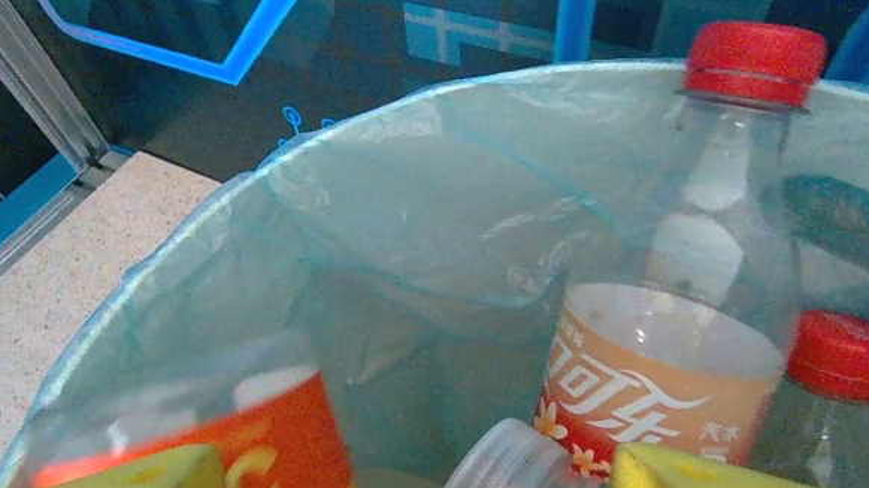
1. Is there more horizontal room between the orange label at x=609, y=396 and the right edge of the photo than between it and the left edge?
no
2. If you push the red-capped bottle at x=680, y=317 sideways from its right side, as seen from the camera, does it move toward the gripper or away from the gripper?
toward the gripper
